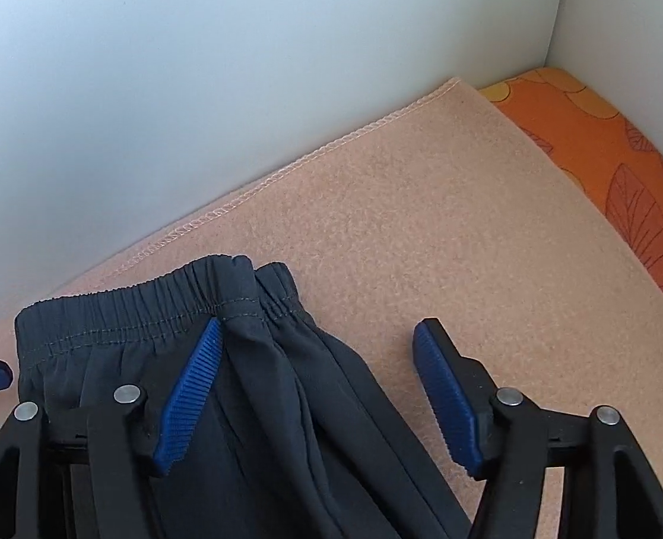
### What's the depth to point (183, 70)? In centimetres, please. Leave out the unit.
11

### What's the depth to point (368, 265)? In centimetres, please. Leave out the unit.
14

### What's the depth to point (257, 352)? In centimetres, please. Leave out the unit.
11

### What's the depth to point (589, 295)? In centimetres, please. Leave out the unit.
12

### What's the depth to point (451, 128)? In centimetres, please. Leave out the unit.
16

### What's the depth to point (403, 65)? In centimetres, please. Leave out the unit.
15

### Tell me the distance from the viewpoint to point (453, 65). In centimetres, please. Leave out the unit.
16

